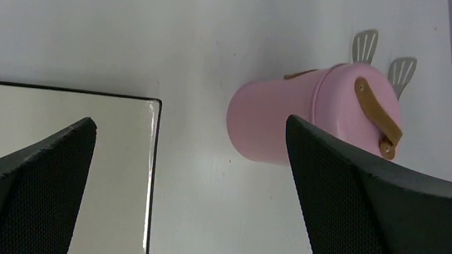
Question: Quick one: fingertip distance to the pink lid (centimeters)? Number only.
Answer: 18.0

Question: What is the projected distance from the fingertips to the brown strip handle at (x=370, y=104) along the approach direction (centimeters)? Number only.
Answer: 8.8

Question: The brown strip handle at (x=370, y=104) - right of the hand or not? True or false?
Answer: True.

